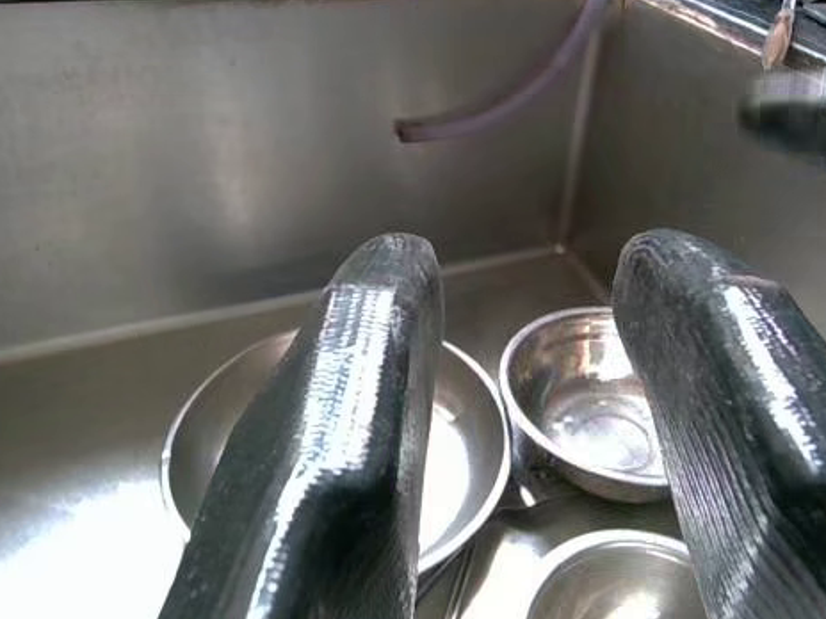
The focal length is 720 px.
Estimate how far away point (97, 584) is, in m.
0.340
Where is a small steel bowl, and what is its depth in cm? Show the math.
Pixel: (572, 390)
Opposite edges: (557, 311), (596, 496)
Size in the image = √((596 - 557)² + (496 - 311)²) = 189 px
Real size ≈ 12.0 cm
Depth = focal length × real size / size in the image = 720 × 12.0 / 189 = 45.7 cm
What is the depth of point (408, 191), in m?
0.510
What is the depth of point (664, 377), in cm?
8.2
